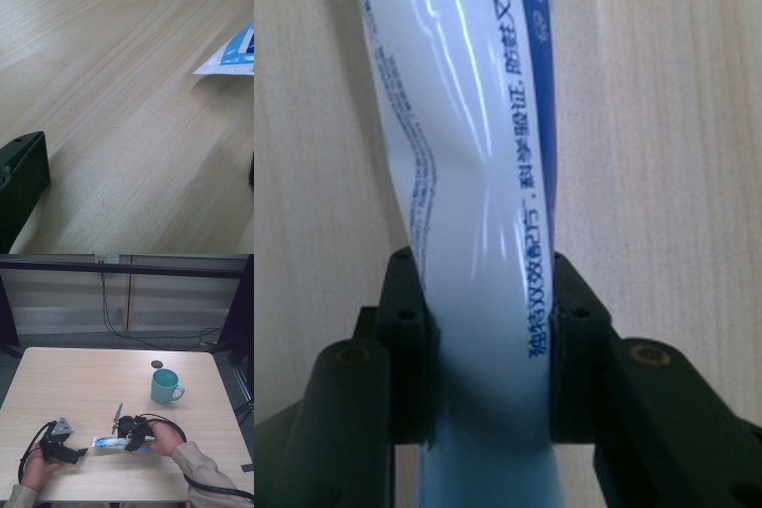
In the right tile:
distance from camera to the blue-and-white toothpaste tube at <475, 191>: 0.073 m.
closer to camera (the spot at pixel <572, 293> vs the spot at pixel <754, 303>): The spot at pixel <572, 293>.
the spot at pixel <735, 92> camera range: 0.119 m.
